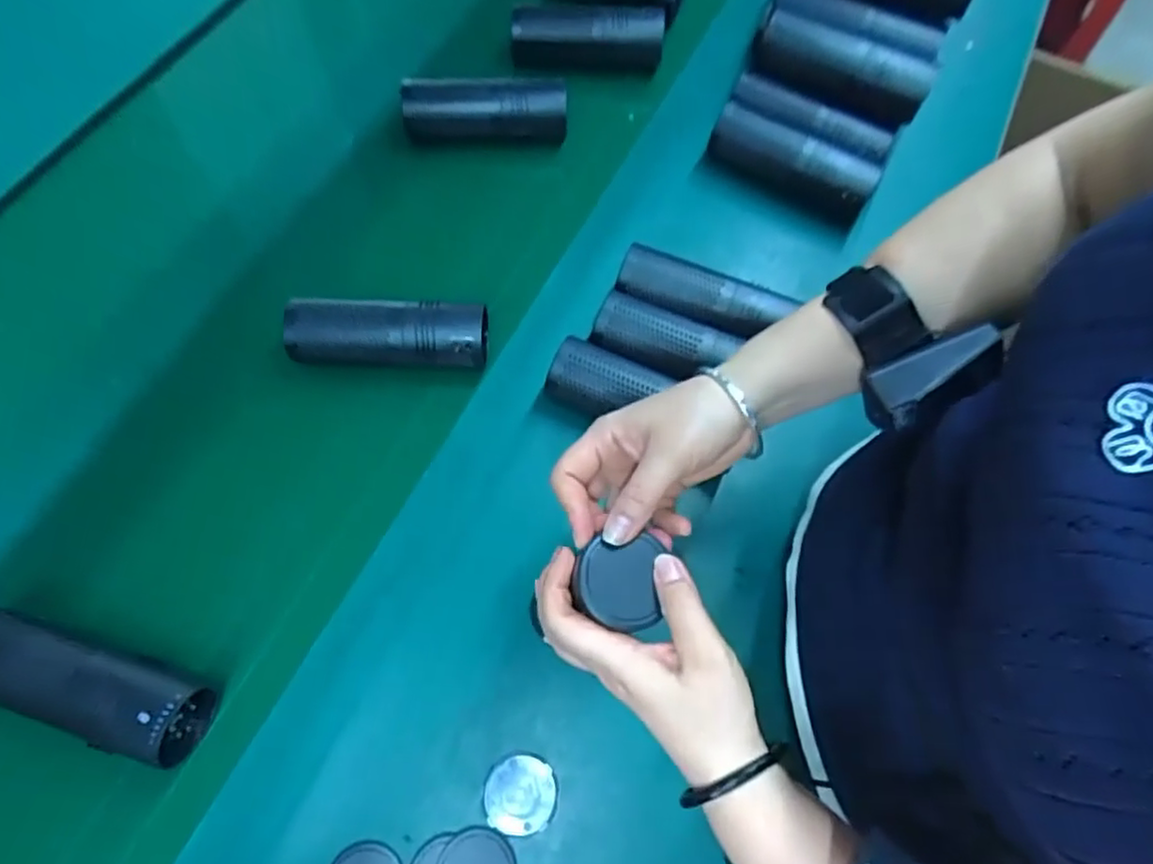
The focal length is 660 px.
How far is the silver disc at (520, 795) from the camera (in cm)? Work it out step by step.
Endpoints: (520, 753), (520, 837)
Physical size ≈ 5.7 cm
Apparent size = 837 - 753 = 84 px
Depth = focal length · physical size / apparent size = 660 · 5.7 / 84 = 44.8 cm
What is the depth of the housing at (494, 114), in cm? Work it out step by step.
Endpoints: (402, 110), (566, 110)
Physical size ≈ 16.6 cm
Apparent size = 566 - 402 = 164 px
Depth = focal length · physical size / apparent size = 660 · 16.6 / 164 = 66.8 cm
